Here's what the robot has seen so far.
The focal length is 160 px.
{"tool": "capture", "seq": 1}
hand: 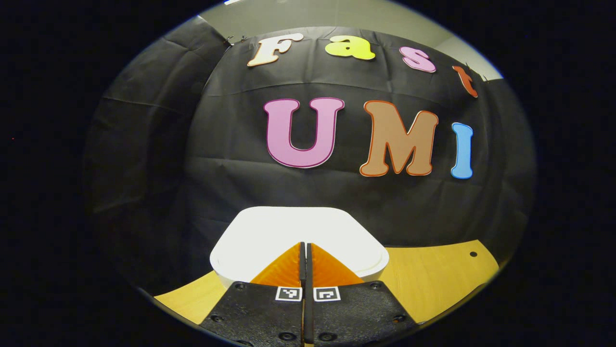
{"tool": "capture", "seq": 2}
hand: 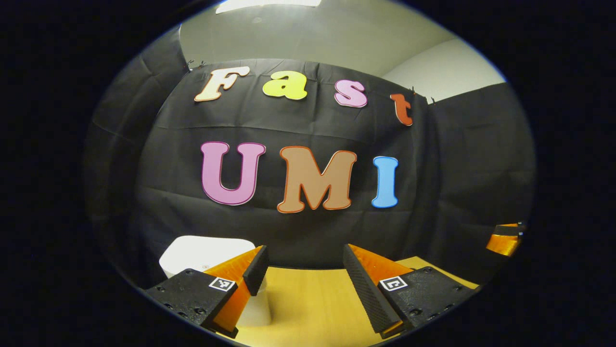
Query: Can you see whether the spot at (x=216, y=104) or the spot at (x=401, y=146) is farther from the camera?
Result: The spot at (x=401, y=146)
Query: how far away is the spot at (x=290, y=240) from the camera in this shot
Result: 602 mm
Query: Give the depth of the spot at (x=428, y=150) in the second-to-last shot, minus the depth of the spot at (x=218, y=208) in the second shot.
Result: -116 mm
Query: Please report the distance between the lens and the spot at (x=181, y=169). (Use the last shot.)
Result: 532 mm
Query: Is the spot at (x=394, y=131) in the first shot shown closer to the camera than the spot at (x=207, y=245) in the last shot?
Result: Nope
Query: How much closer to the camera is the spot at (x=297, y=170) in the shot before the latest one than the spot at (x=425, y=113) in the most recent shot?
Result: 91 mm
